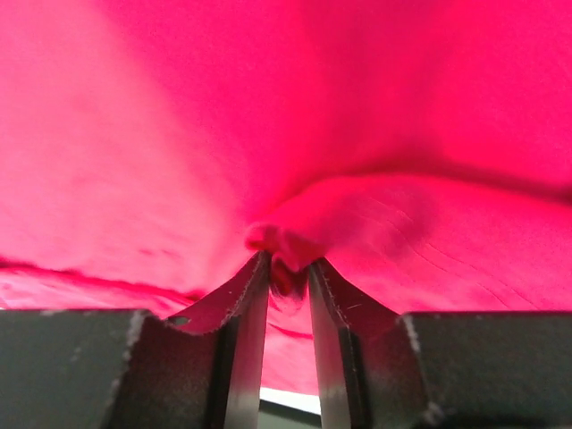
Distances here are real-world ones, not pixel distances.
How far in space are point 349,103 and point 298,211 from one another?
0.049m

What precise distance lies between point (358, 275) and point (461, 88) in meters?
0.087

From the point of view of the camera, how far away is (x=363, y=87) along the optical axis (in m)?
0.113

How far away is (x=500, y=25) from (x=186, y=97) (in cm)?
10.2

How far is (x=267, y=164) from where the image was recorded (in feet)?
0.462

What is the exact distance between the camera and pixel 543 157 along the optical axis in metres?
0.108

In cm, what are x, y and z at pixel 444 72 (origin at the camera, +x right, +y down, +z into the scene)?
(4.7, -4.0, 10.4)

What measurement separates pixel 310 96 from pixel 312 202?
43 millimetres

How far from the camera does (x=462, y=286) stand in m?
0.148

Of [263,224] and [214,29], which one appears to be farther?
[263,224]

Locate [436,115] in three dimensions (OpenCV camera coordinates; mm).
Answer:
(48, -29, 111)

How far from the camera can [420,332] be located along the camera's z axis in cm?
3.6

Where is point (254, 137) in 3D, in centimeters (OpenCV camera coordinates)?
(-1.3, -2.7, 13.5)

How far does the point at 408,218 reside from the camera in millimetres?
134

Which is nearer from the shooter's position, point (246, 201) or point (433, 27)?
point (433, 27)

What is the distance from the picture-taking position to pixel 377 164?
128mm

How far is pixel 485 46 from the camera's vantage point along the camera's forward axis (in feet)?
0.314

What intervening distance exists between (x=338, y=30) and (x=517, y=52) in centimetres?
5.0

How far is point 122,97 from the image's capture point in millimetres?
139

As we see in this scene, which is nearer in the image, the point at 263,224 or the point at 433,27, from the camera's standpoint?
the point at 433,27

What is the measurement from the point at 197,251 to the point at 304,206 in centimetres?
8.1
